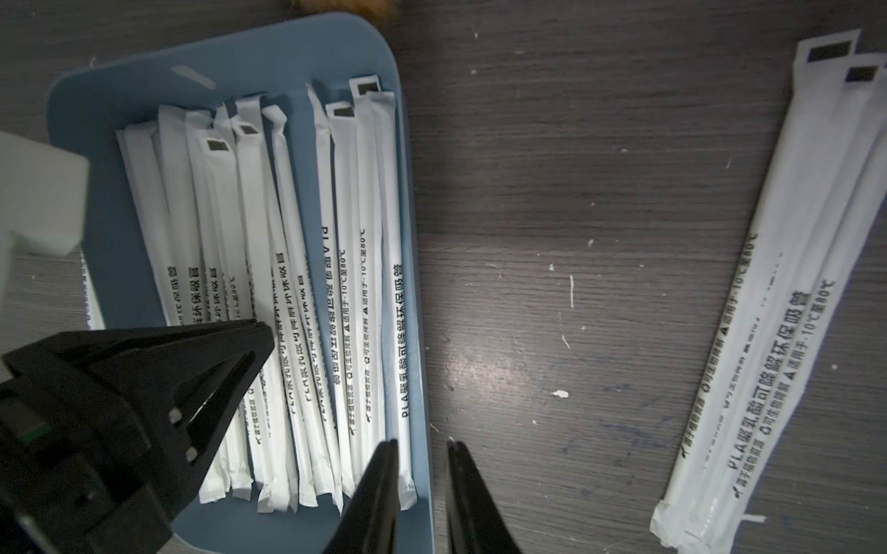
Hand cam up/down from the gripper's centerline for the blue-grey storage box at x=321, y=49:
Up
fingertips to the blue-grey storage box along approach axis:
3.8 inches
lateral correction for the blue-grey storage box:
Left
